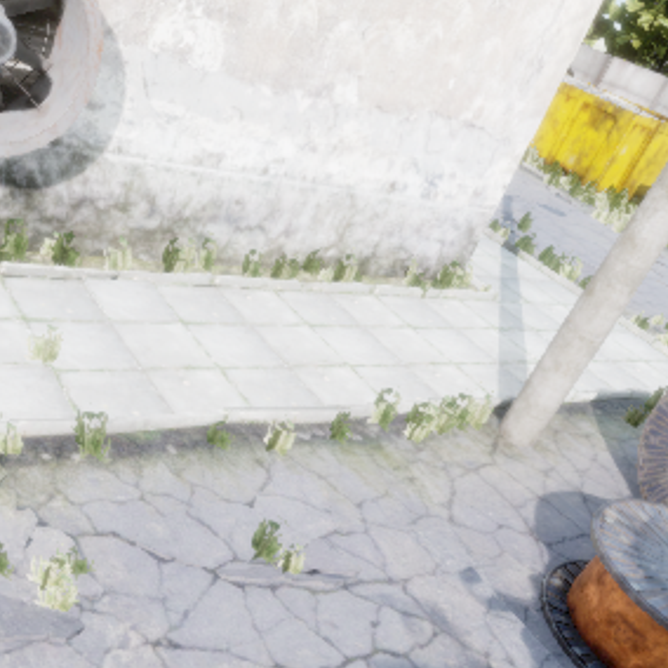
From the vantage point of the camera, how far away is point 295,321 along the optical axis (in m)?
10.6

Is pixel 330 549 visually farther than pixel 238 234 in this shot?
No

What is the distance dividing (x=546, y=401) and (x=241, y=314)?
400 centimetres

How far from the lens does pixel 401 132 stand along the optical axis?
1216 cm

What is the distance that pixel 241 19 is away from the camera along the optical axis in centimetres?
977

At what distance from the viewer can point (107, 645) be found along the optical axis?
4.72 metres

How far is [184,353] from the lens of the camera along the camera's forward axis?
8705 millimetres

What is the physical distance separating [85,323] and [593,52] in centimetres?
3395

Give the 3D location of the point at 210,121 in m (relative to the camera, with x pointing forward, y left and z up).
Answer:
(10.18, 1.66, 2.62)

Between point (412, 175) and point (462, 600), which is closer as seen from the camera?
point (462, 600)

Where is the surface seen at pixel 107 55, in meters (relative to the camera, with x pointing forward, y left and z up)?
(8.99, 2.64, 3.07)

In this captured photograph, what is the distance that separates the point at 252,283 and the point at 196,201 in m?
1.37

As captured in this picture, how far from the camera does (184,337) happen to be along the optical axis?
29.7 feet

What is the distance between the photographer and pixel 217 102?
10.1 meters

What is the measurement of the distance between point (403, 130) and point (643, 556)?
7475mm

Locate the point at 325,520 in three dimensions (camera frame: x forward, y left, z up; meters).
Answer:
(6.83, 0.09, -1.75)

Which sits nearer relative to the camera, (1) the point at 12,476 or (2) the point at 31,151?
(1) the point at 12,476

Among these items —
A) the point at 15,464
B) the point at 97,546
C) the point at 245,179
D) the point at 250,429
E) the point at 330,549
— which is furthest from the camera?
the point at 245,179

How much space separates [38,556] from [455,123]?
31.8 ft

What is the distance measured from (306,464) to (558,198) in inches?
800

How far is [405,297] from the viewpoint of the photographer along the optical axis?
42.9 feet

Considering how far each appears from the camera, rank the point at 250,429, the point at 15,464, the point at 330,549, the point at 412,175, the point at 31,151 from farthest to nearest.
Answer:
the point at 412,175 → the point at 31,151 → the point at 250,429 → the point at 330,549 → the point at 15,464

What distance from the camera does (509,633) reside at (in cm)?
649
